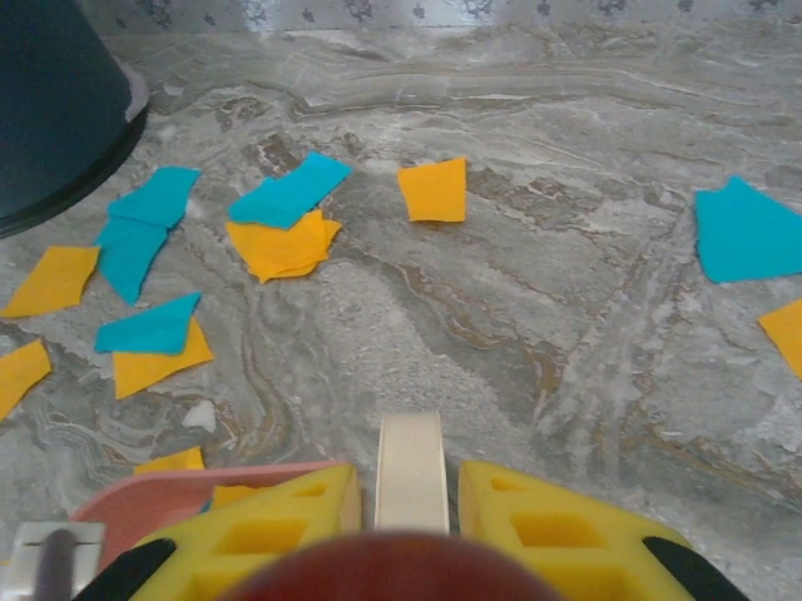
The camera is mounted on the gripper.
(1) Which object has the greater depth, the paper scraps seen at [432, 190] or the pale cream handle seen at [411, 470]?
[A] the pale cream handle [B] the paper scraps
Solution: B
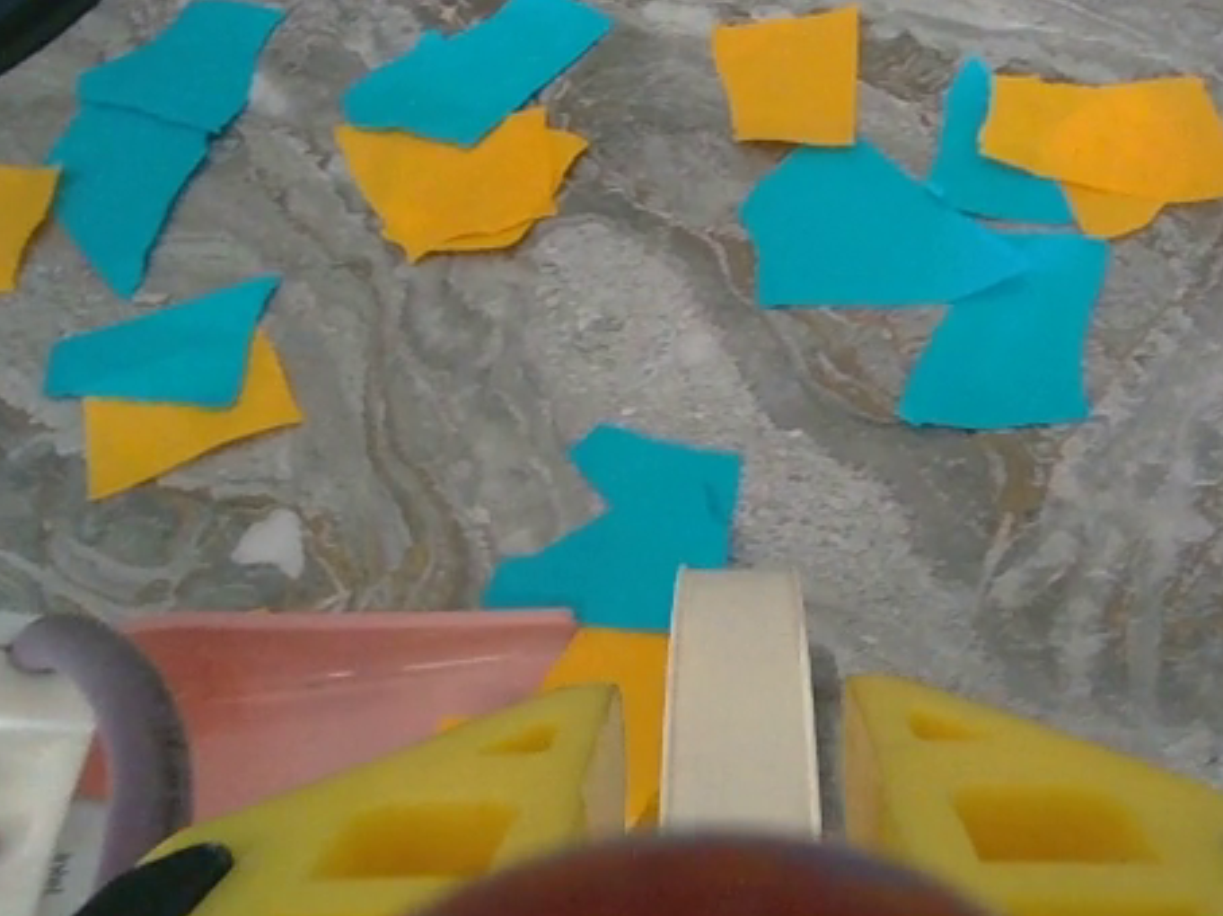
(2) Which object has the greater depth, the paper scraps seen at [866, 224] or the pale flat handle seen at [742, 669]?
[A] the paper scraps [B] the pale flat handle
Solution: A
